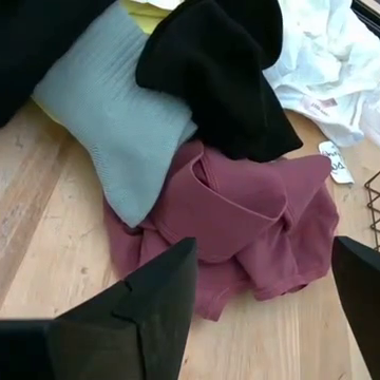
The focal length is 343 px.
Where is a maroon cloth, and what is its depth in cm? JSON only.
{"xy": [250, 228], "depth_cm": 19.5}
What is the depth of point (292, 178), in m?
0.232
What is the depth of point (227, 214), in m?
0.191
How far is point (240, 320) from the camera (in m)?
0.231
